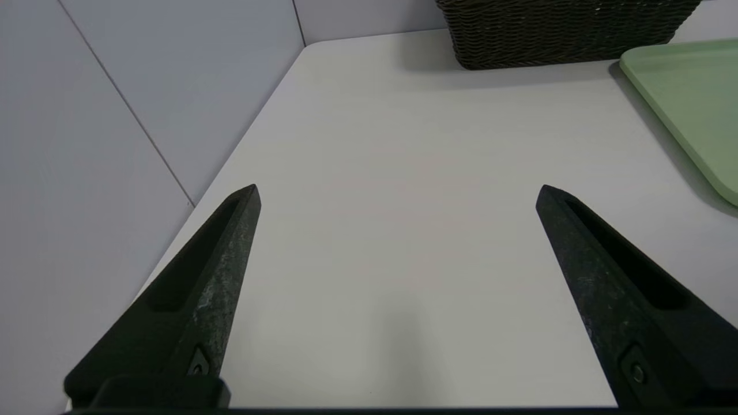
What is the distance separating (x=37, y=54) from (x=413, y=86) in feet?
1.165

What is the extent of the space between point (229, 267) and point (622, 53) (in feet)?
1.655

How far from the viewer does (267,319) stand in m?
0.258

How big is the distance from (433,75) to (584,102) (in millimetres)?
178

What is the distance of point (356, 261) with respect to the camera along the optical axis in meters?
0.280

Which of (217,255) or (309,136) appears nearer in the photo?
(217,255)

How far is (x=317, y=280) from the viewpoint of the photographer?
0.274 meters

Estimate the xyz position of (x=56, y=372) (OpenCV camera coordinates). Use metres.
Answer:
(-0.194, 0.105, 0.232)

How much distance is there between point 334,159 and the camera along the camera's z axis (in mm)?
377

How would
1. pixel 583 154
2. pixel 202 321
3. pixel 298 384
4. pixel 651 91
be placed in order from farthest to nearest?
1. pixel 651 91
2. pixel 583 154
3. pixel 298 384
4. pixel 202 321

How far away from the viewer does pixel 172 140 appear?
335 mm

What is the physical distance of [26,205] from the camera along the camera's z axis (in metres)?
0.217

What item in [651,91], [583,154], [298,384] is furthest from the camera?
[651,91]

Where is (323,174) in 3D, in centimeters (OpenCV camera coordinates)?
(-4.1, -3.0, 36.2)

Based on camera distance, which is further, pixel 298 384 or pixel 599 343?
pixel 298 384

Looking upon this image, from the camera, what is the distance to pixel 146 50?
30.7cm

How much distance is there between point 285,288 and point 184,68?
234 mm

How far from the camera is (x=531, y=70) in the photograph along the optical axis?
1.456 ft

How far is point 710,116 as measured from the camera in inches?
12.83

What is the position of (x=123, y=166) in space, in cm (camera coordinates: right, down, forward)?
(-18.5, -3.0, 28.3)

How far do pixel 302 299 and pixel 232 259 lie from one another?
0.178m

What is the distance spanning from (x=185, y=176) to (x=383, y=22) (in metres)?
0.415

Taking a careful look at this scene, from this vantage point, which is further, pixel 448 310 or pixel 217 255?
pixel 448 310
